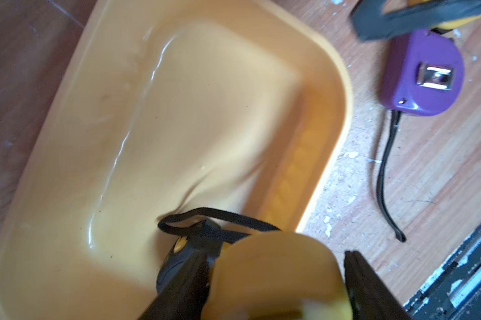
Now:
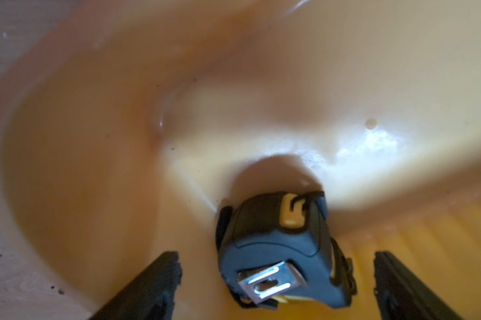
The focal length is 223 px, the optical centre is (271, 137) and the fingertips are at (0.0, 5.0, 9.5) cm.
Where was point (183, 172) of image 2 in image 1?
[124, 267]
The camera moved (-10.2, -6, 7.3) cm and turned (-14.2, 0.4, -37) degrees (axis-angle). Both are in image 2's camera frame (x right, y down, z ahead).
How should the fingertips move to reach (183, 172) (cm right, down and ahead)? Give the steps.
Same point in image 1: (124, 267)
Lens distortion: small
Without the rotation = (124, 267) rotated by (14.2, -0.4, 37) degrees = (100, 100)
Disparity in x = 100 − 183 = -83 px
Pixels from centre = 100 − 271 = -171 px
Depth = (focal length × move right − pixels from centre × move ahead) / disparity = (223 × (-10.2) − (-171) × 7.3) / (-83) = (-2274.6 − (-1248.3)) / (-83) = -1026.3 / (-83) = 12.4 cm
Right of the camera = (x − centre x) × depth / focal length = (183 − 271) × 12.4 / 223 = -4.9 cm
Down from the camera = (y − centre y) × depth / focal length = (172 − 137) × 12.4 / 223 = 1.9 cm
From the fingertips = (right, down, depth) − fingertips = (-4.9, 1.9, 12.4) − (0.0, 5.0, 9.5) = (-4.9, -3.1, 2.9) cm
Between the fingers? no
